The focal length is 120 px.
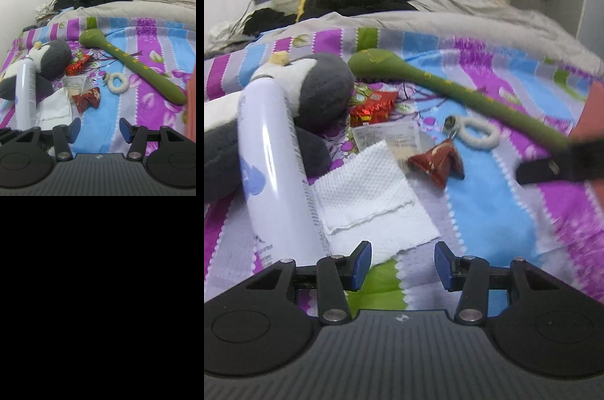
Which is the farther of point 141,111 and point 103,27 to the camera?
point 103,27

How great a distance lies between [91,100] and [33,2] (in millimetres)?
1898

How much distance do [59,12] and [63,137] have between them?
159.3 centimetres

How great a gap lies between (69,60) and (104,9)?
0.34 meters

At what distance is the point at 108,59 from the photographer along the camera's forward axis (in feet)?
1.18

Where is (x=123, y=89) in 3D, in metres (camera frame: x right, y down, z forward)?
(0.057, -0.018, 0.269)

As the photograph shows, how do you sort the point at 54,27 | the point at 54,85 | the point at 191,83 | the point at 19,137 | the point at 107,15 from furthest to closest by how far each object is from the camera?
the point at 54,27 → the point at 107,15 → the point at 54,85 → the point at 191,83 → the point at 19,137

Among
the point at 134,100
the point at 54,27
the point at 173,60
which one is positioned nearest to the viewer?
the point at 134,100

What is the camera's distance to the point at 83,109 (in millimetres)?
270

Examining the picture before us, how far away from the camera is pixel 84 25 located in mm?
464

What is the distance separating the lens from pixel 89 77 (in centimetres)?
33.6

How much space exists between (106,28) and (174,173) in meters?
0.53

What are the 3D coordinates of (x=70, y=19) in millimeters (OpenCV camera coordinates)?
(-139, -384, 488)

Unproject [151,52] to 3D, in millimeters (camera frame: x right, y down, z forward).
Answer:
(161, -134, 316)

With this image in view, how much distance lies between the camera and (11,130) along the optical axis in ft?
0.60

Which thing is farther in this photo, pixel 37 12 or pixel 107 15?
pixel 37 12

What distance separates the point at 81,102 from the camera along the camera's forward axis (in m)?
0.26

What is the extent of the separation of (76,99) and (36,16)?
179.2 centimetres

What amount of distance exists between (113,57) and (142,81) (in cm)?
12.8

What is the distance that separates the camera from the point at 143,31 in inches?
14.47

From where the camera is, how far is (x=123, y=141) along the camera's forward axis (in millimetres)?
212

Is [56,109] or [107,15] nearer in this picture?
[56,109]

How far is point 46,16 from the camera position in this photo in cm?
127.7
